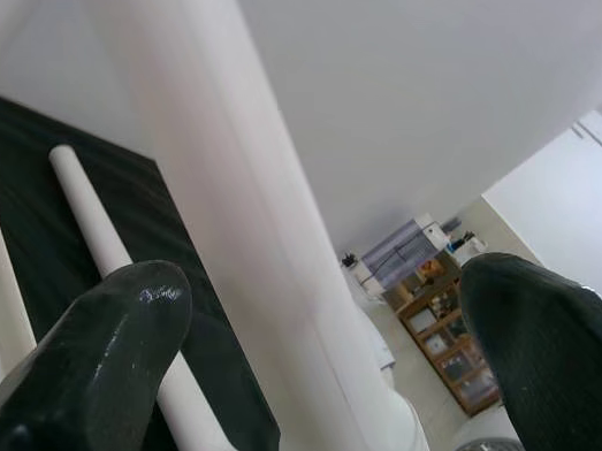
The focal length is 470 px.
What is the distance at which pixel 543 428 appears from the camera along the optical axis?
0.253 ft

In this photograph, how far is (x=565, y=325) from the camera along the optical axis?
7.0 centimetres

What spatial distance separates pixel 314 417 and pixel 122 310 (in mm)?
58

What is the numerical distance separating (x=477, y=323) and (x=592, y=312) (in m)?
0.028

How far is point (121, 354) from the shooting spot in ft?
0.213

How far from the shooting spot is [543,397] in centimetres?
7.6

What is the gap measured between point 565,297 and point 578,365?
0.010 metres

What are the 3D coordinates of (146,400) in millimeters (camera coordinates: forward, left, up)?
(73, 25, -28)

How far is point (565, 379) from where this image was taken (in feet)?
0.231

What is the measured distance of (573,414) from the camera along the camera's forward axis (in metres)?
0.069

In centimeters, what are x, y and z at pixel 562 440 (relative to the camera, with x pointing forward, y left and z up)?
(7.3, -4.0, -3.3)

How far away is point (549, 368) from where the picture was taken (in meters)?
0.074

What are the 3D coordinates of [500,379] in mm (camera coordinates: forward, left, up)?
(89, -38, -29)

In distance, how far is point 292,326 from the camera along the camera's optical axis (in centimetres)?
10.6

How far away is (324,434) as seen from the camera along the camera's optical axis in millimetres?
108

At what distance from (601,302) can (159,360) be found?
7.1 centimetres

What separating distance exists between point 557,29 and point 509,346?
3.309ft
